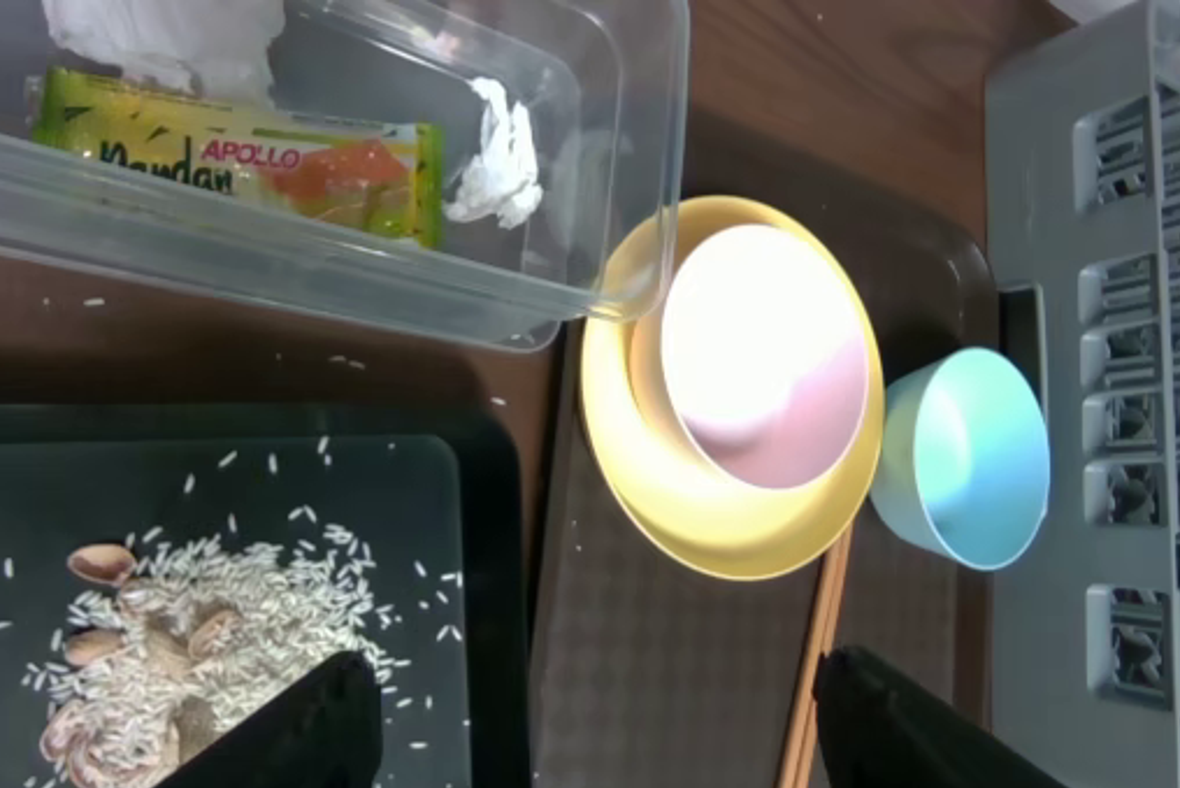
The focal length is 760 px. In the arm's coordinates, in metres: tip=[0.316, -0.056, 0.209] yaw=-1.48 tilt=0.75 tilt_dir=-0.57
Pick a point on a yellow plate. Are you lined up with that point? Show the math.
Yellow plate: pixel (742, 533)
Where the gripper would land, going straight down: (300, 565)
Offset right in the picture ~ 0.205 m
Offset up in the picture ~ 0.010 m
Picture right, in the arm's axes = (cos(yaw), sin(yaw)) = (cos(-1.48), sin(-1.48)) = (0.091, -0.996)
Picture up, in the arm's axes = (-sin(yaw), cos(yaw)) = (0.996, 0.091)
Move = offset right * picture right + offset up * picture up = 0.205 * (0.091, -0.996) + 0.010 * (0.996, 0.091) = (0.029, -0.203) m
New position = tip + move = (0.316, -0.056) + (0.029, -0.203) = (0.345, -0.259) m
Distance to move = sqrt(0.029**2 + (-0.203)**2) = 0.205 m
Lined up (within 0.02 m)? 0.205 >= 0.02, so no
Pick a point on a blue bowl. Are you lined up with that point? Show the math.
Blue bowl: pixel (960, 491)
Where the gripper would land, going straight down: (300, 565)
Offset right in the picture ~ 0.365 m
Offset up in the picture ~ 0.034 m
Picture right, in the arm's axes = (cos(yaw), sin(yaw)) = (cos(-1.48), sin(-1.48)) = (0.091, -0.996)
Picture up, in the arm's axes = (-sin(yaw), cos(yaw)) = (0.996, 0.091)
Move = offset right * picture right + offset up * picture up = 0.365 * (0.091, -0.996) + 0.034 * (0.996, 0.091) = (0.067, -0.360) m
New position = tip + move = (0.316, -0.056) + (0.067, -0.360) = (0.383, -0.416) m
Distance to move = sqrt(0.067**2 + (-0.360)**2) = 0.366 m
Lined up (within 0.02 m)? 0.366 >= 0.02, so no
